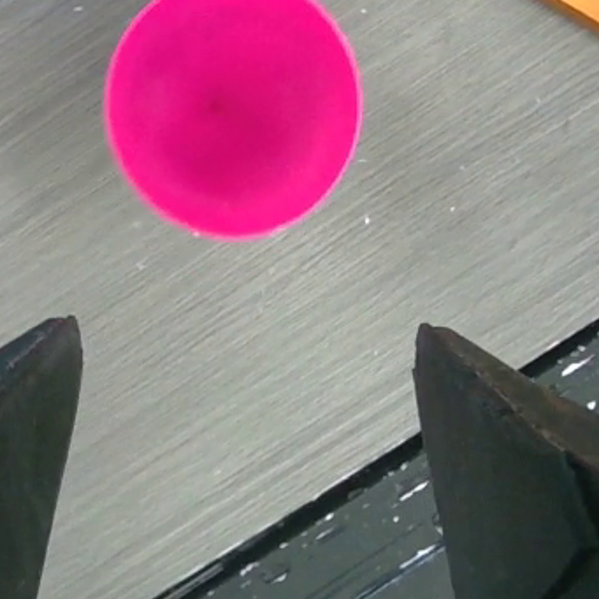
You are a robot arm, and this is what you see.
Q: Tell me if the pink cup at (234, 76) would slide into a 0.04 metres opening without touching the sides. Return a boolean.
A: false
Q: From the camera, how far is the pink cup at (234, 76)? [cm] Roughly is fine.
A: Looks like 34 centimetres.
